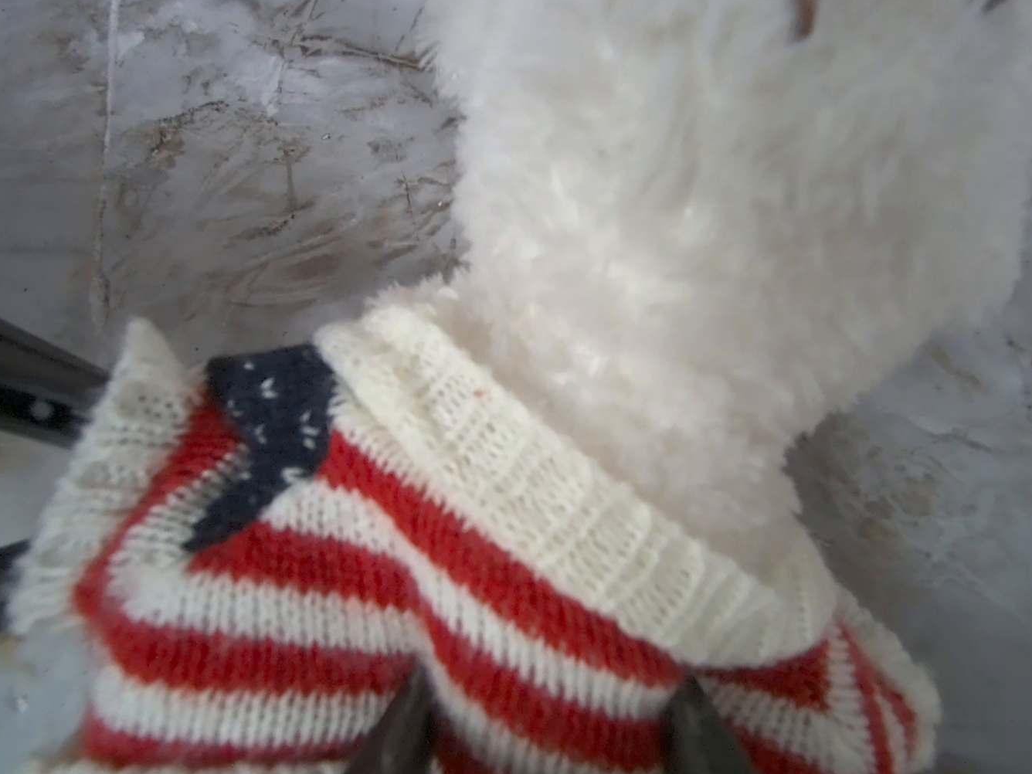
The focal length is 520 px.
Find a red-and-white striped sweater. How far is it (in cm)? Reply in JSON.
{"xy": [321, 519], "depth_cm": 8.4}
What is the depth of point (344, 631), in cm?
8.1
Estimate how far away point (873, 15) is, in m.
0.06
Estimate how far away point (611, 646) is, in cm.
7.4
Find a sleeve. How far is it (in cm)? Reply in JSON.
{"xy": [249, 660], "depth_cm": 7.9}
